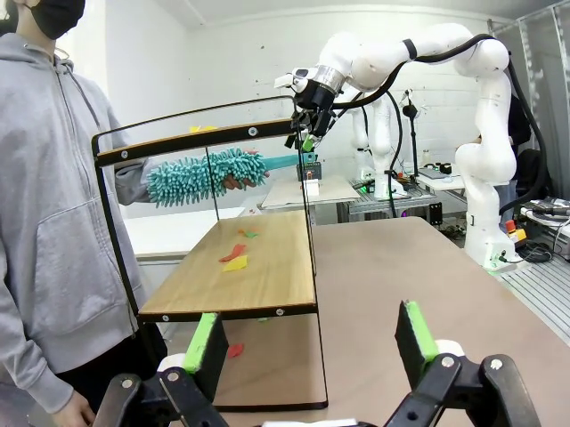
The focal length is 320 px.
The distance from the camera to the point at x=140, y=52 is 210.3 centimeters.
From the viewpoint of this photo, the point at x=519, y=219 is 115.9 centimeters away.
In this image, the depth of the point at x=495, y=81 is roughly 73.8 centimeters.
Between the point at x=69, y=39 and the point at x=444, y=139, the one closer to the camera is the point at x=69, y=39.
